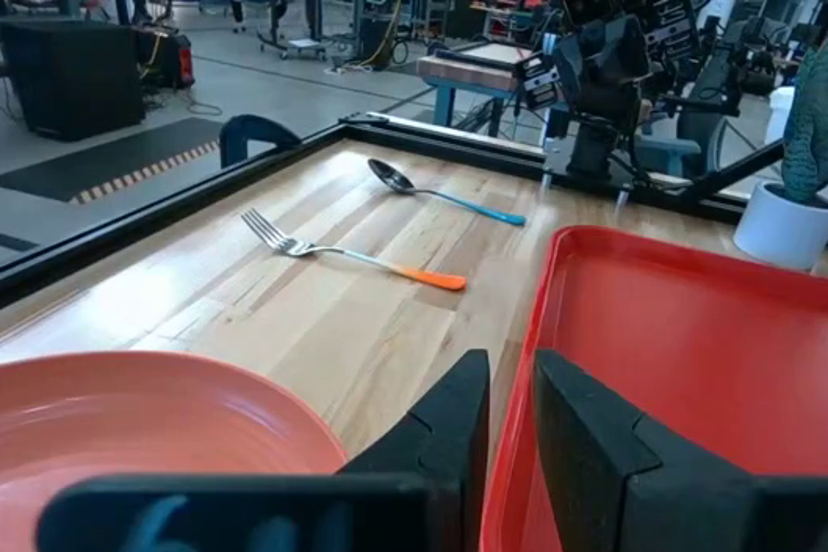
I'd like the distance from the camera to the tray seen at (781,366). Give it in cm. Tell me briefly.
Its depth is about 40.6cm.
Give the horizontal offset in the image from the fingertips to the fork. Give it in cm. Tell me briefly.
Approximately 16.5cm left.
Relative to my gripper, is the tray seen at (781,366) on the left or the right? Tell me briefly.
That's right.
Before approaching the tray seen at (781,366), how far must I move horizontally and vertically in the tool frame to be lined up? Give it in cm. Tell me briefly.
You'd move 24.1cm right and 14.5cm down.
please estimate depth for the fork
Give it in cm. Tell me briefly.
It's about 45.4cm away.
